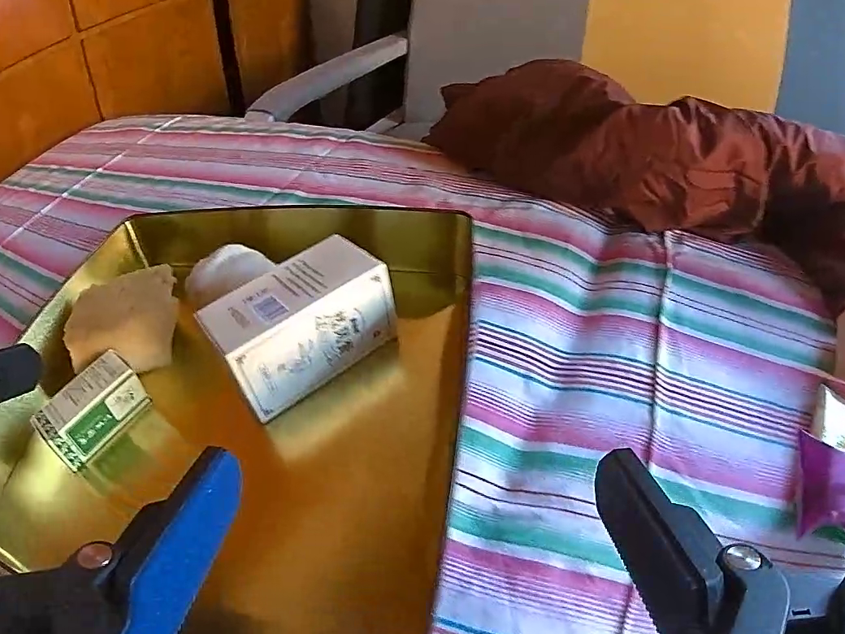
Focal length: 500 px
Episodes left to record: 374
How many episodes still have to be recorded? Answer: 374 episodes
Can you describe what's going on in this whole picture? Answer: A shiny gold tray holding two printed boxes, a flat beige piece and a rounded white item sits on a cloth with pink, green and white stripes. Crumpled reddish-brown fabric lies toward the back, near a chair with a pale armrest. Dark gripper fingers, one with a blue face, reach in from the bottom of the view.
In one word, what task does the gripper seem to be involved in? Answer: Sorting
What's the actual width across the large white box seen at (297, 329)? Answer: 9.6 centimeters, roughly.
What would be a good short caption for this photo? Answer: Gripper over boxes in a gold tray
